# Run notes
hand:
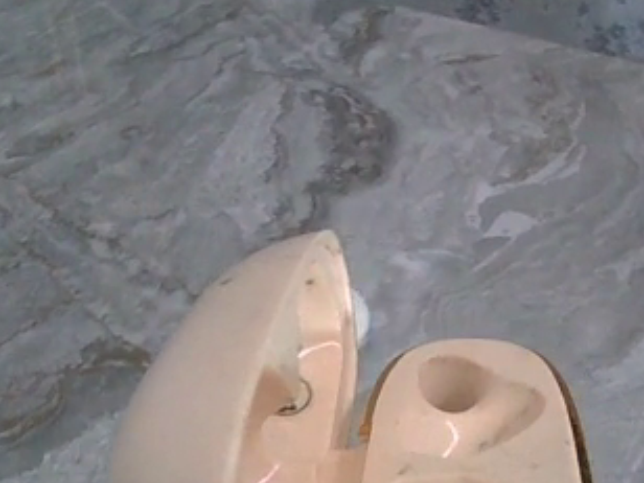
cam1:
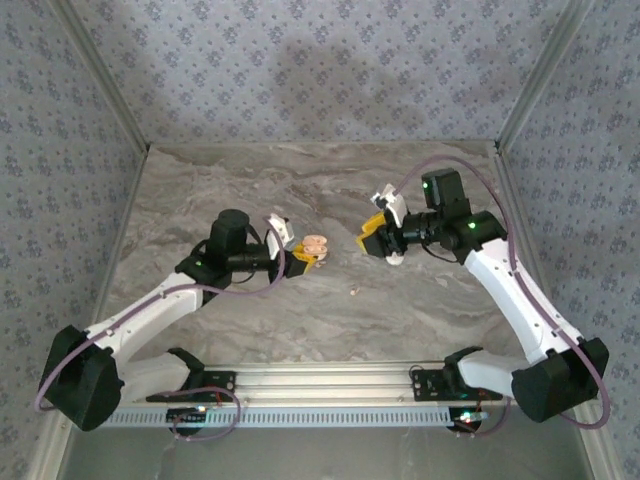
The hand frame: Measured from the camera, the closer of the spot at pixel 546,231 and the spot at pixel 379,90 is the spot at pixel 546,231.
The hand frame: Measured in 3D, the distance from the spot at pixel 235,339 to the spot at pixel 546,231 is 41.3 cm.
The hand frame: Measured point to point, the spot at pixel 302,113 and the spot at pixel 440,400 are 46.2 cm apart.
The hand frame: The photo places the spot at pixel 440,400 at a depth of 9.4 cm.
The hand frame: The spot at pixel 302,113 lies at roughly 54.4 cm from the camera.
